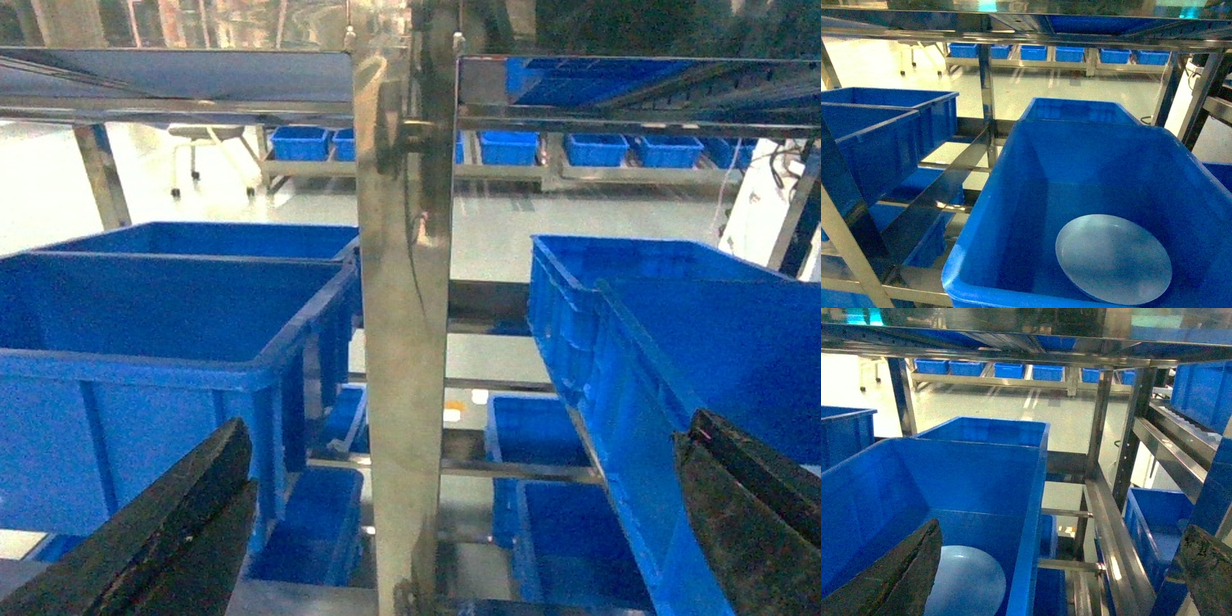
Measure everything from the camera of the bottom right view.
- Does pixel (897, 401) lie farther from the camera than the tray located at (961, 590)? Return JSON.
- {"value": true}
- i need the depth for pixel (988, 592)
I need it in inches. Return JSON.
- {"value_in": 16.8}
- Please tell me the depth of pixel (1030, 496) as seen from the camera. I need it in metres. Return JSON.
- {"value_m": 0.396}
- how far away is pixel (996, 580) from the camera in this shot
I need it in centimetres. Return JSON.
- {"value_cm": 44.2}
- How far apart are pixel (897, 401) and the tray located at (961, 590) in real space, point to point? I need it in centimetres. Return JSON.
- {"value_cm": 74.2}
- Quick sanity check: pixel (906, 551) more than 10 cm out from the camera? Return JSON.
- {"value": false}
